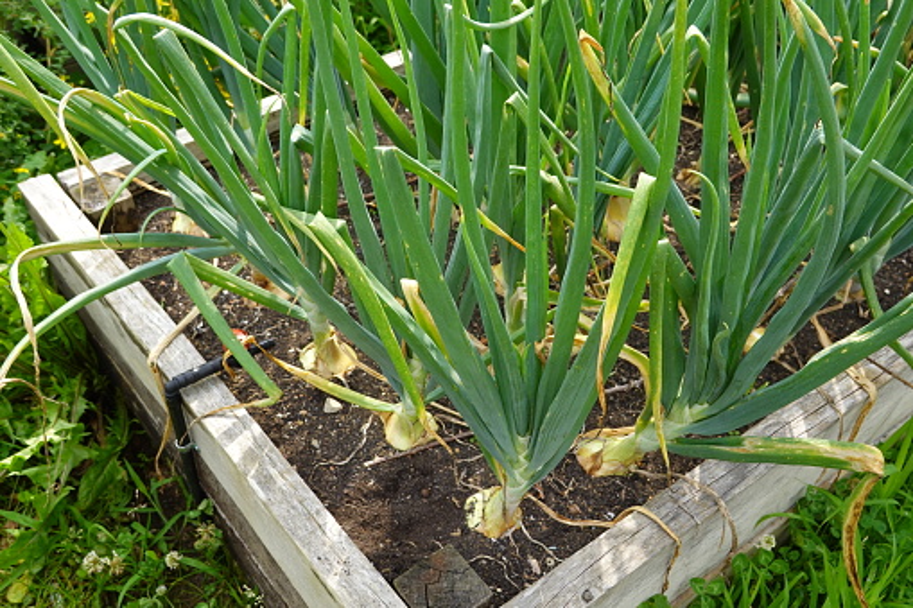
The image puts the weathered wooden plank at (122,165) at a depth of 3.2 m.
